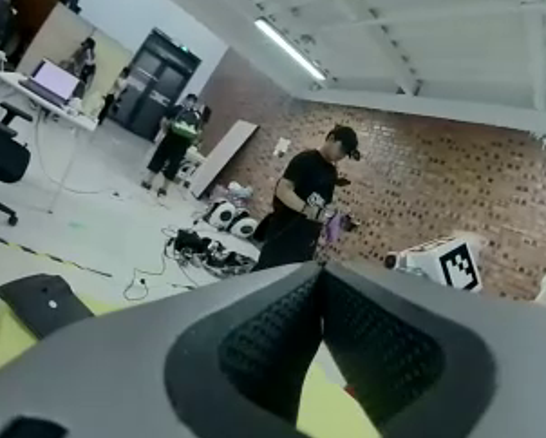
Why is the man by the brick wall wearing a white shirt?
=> His shirt is actually black, not white.
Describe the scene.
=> A tilted view shows a large indoor workspace with a white floor, a brick wall and a long ceiling light. A person in a black cap and black clothes stands near the wall beside a pile of cables and equipment, with other people near a dark door and a laptop on a table at the left. The gripper's dark textured fingers fill the foreground.
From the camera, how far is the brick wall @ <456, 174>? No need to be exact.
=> roughly 235cm
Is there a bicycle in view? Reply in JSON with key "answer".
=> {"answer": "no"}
